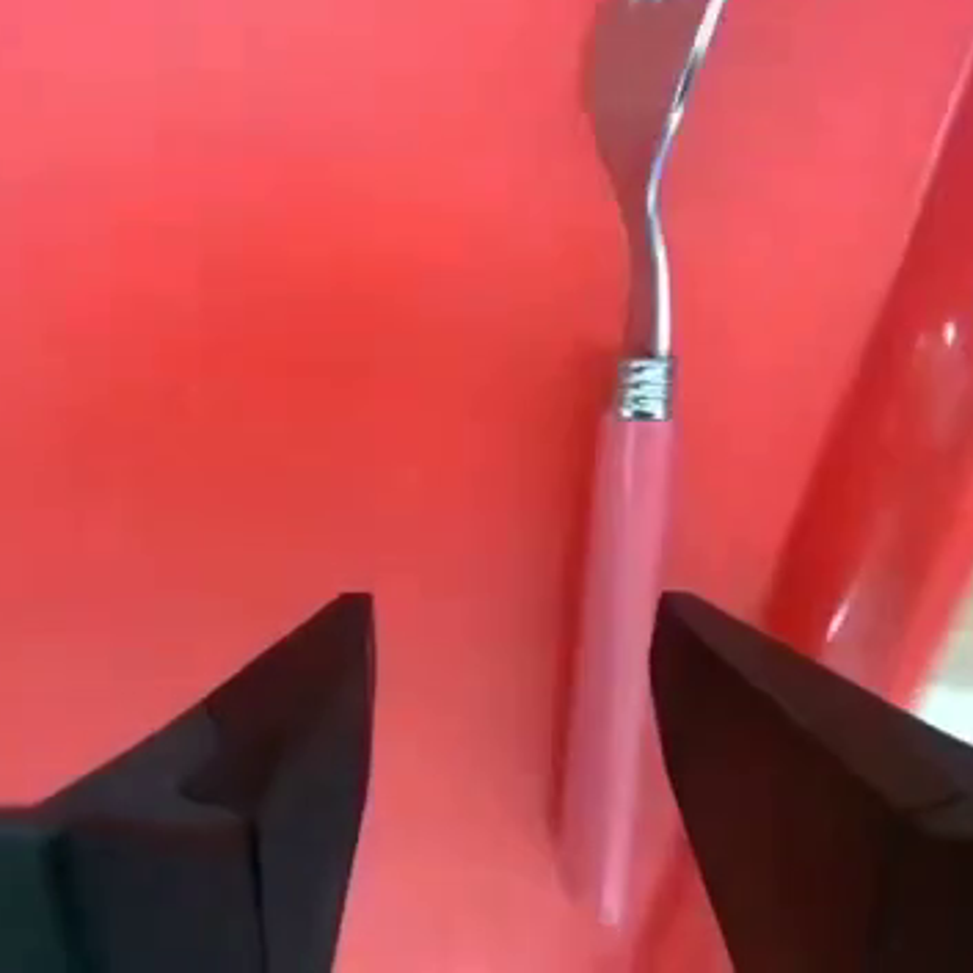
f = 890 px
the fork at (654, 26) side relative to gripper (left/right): right
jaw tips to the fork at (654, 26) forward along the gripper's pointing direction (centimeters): 4.6
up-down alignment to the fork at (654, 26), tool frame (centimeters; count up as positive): 7.3
